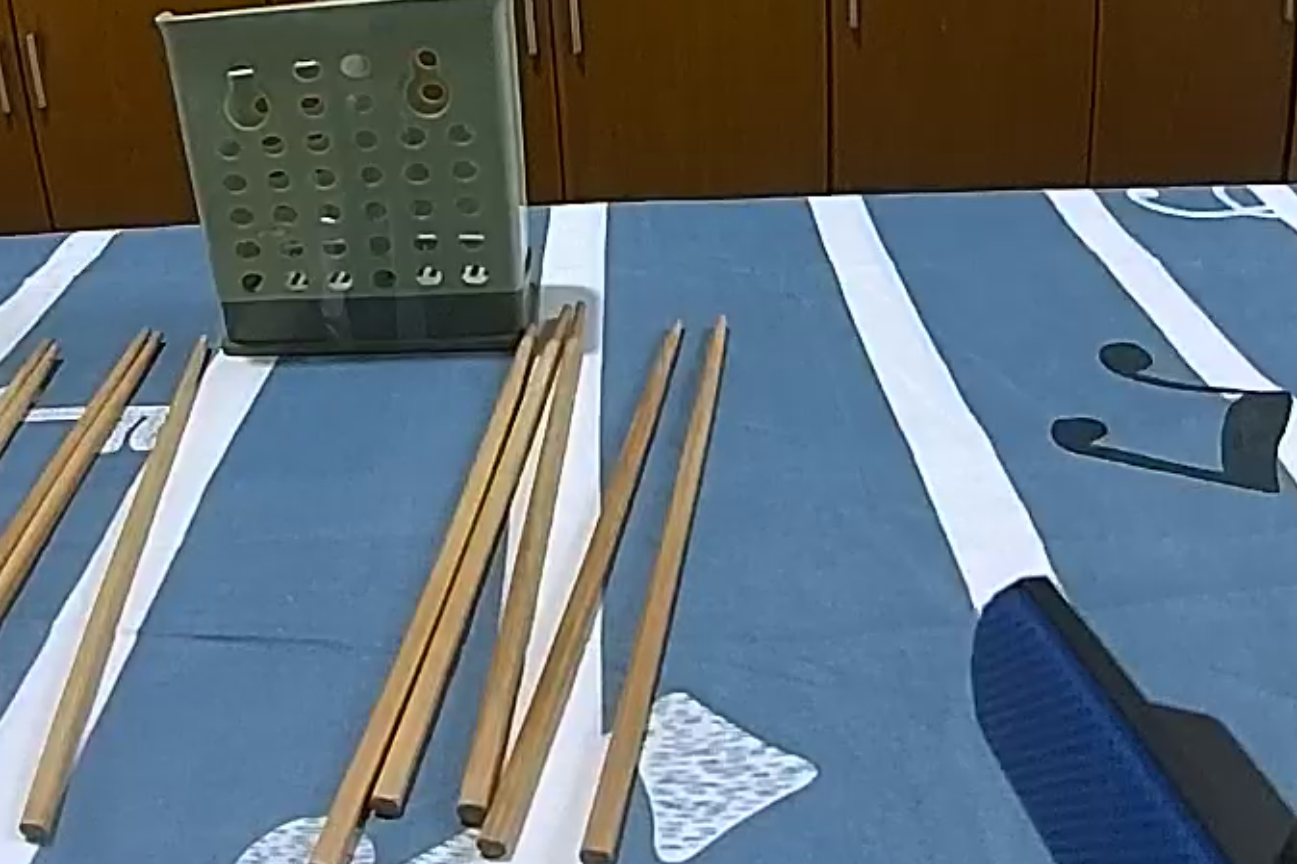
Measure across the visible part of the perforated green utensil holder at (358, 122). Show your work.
Actual span ≈ 12.9 cm
Edges: (191, 169), (522, 150)
Apparent span = sqrt((522 - 191)^2 + (169 - 150)^2) = 332 px
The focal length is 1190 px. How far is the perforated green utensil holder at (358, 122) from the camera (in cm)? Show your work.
Depth = focal length * actual span / apparent span = 1190 * 12.9 / 332 = 46.2 cm
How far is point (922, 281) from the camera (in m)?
0.49
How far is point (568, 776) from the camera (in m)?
0.26
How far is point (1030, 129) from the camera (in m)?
1.59
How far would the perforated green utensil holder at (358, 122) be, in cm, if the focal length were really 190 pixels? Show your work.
Depth = focal length * actual span / apparent span = 190 * 12.9 / 332 = 7.4 cm
